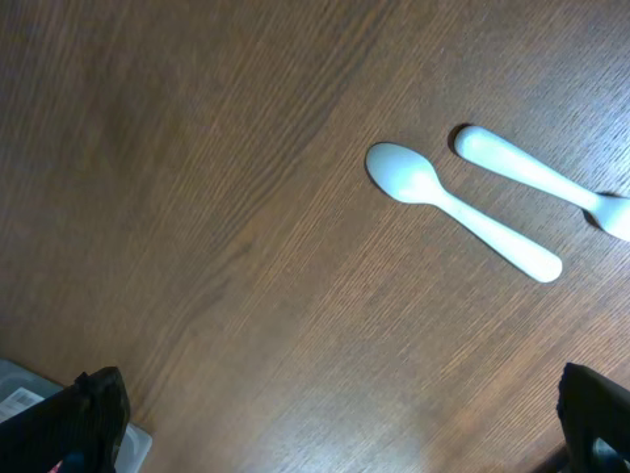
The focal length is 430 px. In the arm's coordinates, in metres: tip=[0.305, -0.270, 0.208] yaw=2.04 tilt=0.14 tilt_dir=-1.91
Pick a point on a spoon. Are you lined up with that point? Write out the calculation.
Spoon: at (402, 171)
Spot straight below the gripper: (364, 185)
Gap right in the image ≈ 0.025 m
Gap up in the image ≈ 0.012 m
Image right, in the arm's axes = (cos(yaw), sin(yaw)) = (cos(2.04), sin(2.04)) = (-0.452, 0.892)
Image up, in the arm's axes = (-sin(yaw), cos(yaw)) = (-0.892, -0.452)
Move = gap right * image right + gap up * image up = 0.025 * (-0.452, 0.892) + 0.012 * (-0.892, -0.452) = (-0.022, 0.017) m
New position = tip + move = (0.305, -0.270) + (-0.022, 0.017) = (0.283, -0.253) m
Distance to move = sqrt((-0.022)^2 + 0.017^2) = 0.028 m
Lined up (within 0.02 m)? 0.028 >= 0.02, so no
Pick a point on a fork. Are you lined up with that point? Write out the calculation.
Fork: at (626, 218)
Spot straight below the gripper: (364, 185)
Gap right in the image ≈ 0.173 m
Gap up in the image ≈ -0.016 m
Image right, in the arm's axes = (cos(yaw), sin(yaw)) = (cos(2.04), sin(2.04)) = (-0.452, 0.892)
Image up, in the arm's axes = (-sin(yaw), cos(yaw)) = (-0.892, -0.452)
Move = gap right * image right + gap up * image up = 0.173 * (-0.452, 0.892) + (-0.016) * (-0.892, -0.452) = (-0.064, 0.162) m
New position = tip + move = (0.305, -0.270) + (-0.064, 0.162) = (0.241, -0.108) m
Distance to move = sqrt((-0.064)^2 + 0.162^2) = 0.174 m
Lined up (within 0.02 m)? 0.174 >= 0.02, so no
